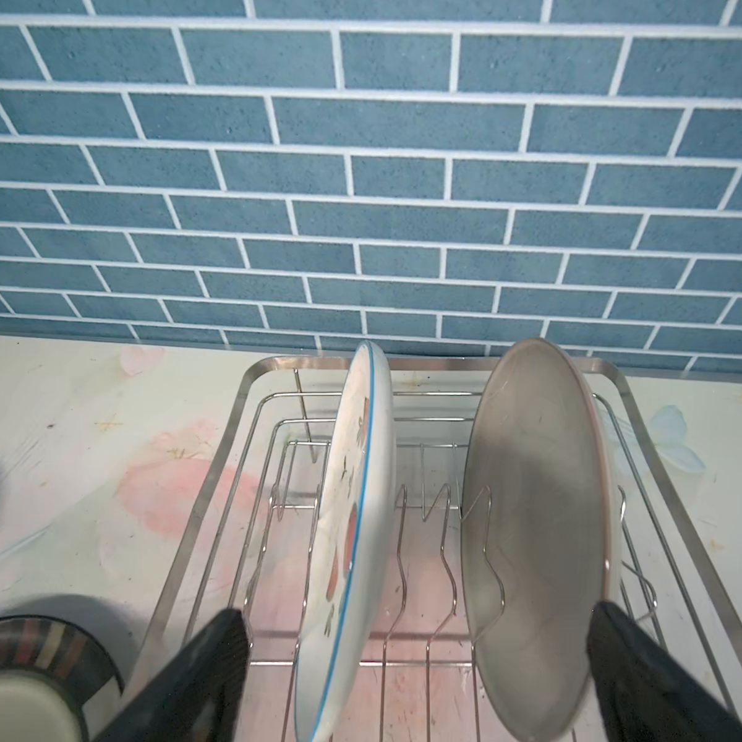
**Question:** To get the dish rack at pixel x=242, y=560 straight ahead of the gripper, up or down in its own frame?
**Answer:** It's down in the gripper's frame.

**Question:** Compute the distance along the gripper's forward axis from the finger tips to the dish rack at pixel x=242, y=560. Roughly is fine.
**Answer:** Approximately 8 in.

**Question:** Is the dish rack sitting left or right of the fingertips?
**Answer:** From what I can see, left.

